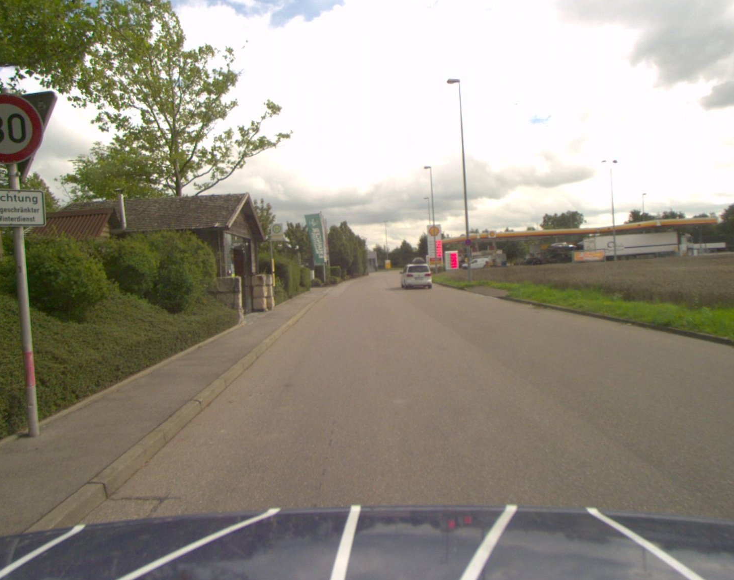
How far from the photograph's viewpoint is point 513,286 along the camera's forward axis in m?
21.6

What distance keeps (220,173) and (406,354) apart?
58.7ft

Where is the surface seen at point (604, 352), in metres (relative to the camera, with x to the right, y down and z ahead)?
(4.13, 1.08, 8.17)

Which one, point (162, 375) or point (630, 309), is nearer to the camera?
point (162, 375)

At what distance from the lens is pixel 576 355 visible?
805 cm

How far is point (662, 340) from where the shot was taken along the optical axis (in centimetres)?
901

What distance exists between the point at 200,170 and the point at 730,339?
75.4 ft

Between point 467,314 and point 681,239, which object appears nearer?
point 467,314

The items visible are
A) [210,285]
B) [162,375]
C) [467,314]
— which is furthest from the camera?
[467,314]

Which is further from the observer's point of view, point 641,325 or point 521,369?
point 641,325

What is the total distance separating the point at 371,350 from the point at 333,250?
41.4 metres

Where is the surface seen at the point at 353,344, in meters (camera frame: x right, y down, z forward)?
(-0.31, 1.18, 10.13)

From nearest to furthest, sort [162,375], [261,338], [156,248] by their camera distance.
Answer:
[162,375] → [156,248] → [261,338]

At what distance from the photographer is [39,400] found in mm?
4301

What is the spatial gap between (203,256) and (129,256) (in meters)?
2.01

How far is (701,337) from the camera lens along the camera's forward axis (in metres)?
8.69

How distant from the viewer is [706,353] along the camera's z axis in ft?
25.4

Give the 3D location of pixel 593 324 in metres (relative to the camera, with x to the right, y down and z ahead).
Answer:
(5.54, 0.83, 11.45)

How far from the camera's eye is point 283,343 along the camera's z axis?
1052 cm

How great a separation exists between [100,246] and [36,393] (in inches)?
200

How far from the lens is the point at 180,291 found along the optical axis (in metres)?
8.63

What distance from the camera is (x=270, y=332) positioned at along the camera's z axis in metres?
11.4

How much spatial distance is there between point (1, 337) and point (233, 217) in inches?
316
